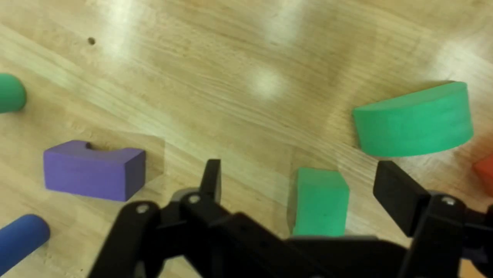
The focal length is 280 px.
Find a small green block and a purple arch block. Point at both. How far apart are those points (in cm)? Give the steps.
Small green block: pixel (322, 205), depth: about 22.0 cm
Purple arch block: pixel (88, 169), depth: about 23.7 cm
Offset across the image: about 19.3 cm
Depth offset = 23.7 - 22.0 = 1.7 cm
Total distance = sqrt(offset across the image^2 + depth offset^2) = sqrt(19.3^2 + 1.7^2) = 19.4 cm
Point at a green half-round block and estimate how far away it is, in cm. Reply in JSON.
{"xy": [414, 120], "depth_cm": 19.3}
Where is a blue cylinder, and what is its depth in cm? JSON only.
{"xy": [22, 239], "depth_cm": 28.2}
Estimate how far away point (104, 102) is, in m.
0.262
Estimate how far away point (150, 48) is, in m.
0.243
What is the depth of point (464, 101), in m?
0.196
